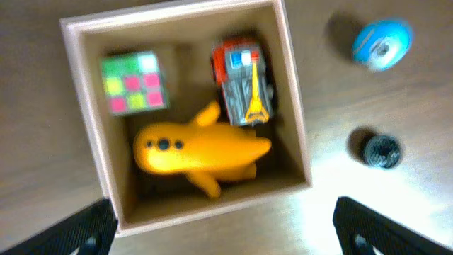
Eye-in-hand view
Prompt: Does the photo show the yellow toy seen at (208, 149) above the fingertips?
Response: Yes.

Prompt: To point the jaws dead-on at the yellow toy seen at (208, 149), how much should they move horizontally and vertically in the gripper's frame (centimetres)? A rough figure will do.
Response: It's 2 centimetres to the left and 6 centimetres down.

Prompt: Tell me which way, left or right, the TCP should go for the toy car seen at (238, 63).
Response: The toy car seen at (238, 63)? right.

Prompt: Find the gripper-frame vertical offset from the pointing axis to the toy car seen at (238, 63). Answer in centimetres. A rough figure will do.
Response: The TCP, moving up or down in the end effector's frame to center on the toy car seen at (238, 63), needs to go 3 centimetres up.

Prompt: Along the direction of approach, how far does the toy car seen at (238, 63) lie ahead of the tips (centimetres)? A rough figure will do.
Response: About 17 centimetres, forward only.

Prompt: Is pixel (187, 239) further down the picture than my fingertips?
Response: Yes.

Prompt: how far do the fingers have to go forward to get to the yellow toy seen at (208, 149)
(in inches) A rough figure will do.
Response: Still 5 inches.

